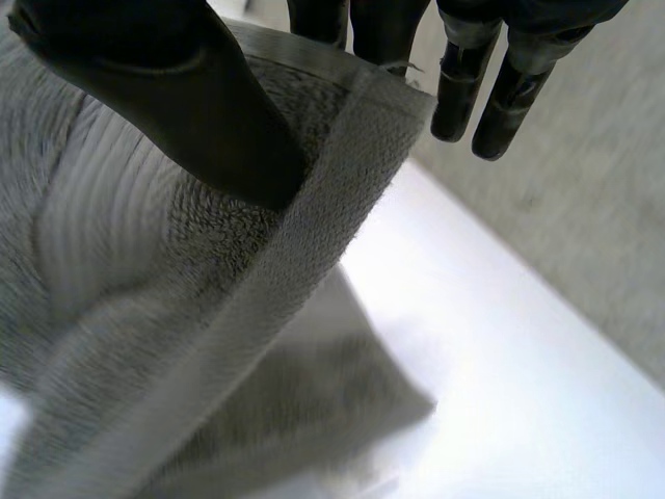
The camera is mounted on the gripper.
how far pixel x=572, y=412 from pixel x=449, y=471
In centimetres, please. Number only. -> 18.5
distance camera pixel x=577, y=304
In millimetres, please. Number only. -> 580
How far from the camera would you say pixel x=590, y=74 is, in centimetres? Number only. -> 53.9
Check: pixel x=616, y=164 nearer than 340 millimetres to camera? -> No.
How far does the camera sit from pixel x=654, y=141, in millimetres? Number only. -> 504
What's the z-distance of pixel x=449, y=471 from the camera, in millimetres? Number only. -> 281
